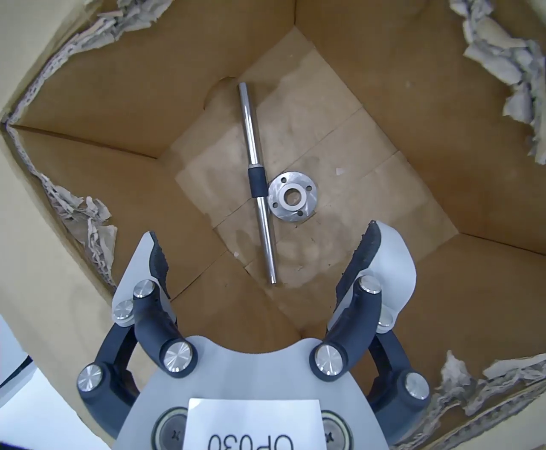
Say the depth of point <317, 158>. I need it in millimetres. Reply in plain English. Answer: The distance between the lens and point <317, 158> is 242 mm.
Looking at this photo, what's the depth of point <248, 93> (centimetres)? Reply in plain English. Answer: The distance between the lens and point <248, 93> is 23.8 cm.
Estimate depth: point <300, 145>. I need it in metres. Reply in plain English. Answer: The estimated depth of point <300, 145> from the camera is 0.243 m.
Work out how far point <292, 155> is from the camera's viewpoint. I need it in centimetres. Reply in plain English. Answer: The camera sees point <292, 155> at a depth of 24.6 cm.
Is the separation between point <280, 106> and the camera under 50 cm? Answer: yep
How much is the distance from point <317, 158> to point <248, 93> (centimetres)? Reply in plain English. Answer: Between point <317, 158> and point <248, 93>, the distance is 11.3 cm.
